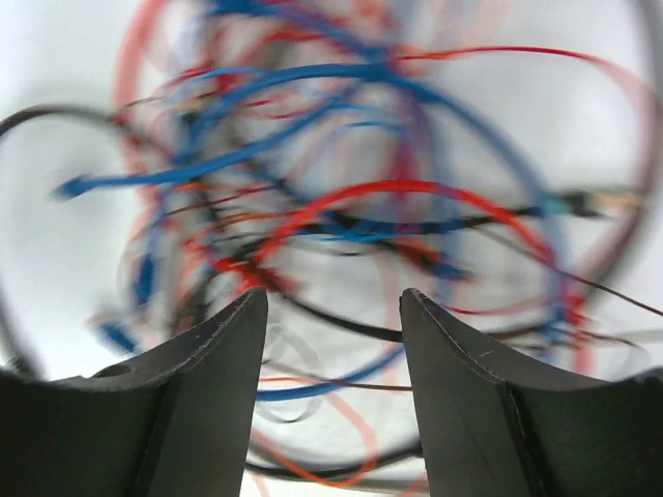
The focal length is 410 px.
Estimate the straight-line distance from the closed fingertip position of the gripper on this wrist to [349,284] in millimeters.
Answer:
98

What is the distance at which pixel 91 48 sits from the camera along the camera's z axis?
250 mm

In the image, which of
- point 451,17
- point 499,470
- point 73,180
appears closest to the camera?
point 499,470

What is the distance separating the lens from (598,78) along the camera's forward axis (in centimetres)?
20.1

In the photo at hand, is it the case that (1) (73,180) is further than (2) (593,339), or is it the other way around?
(1) (73,180)

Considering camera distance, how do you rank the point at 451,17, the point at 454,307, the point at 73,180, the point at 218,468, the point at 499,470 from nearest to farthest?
the point at 499,470
the point at 218,468
the point at 451,17
the point at 454,307
the point at 73,180

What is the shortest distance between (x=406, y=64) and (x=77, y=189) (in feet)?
0.719

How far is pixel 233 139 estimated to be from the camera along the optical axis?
241mm

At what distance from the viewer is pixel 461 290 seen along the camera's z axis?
0.235 m

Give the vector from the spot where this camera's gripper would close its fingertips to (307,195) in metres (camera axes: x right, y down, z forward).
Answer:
(-0.016, -0.050, 0.091)

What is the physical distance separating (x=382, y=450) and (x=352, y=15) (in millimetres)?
264

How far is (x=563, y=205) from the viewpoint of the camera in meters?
0.214

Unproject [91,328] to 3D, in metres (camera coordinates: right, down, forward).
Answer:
(-0.178, 0.057, 0.292)

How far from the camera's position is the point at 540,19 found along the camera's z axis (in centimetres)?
20.1

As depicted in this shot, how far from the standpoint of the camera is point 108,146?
260 mm

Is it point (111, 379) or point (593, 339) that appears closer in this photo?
point (111, 379)

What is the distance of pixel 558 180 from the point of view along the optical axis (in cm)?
21.4

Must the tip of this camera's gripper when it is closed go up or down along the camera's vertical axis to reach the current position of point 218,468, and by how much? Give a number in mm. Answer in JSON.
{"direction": "down", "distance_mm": 32}

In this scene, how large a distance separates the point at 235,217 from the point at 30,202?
15.6 centimetres

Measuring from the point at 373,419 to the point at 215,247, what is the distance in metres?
0.150

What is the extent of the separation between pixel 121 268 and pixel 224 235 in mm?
85

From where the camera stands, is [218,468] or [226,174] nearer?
[218,468]

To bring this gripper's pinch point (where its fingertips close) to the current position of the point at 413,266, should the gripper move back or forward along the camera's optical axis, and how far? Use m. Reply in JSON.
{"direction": "forward", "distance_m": 0.088}

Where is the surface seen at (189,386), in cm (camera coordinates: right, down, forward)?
(-2.7, 2.5, 7.4)

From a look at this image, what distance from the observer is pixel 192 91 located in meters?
0.240

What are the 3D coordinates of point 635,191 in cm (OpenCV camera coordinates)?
(15.5, -3.1, 20.7)

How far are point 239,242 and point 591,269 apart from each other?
20.2 centimetres
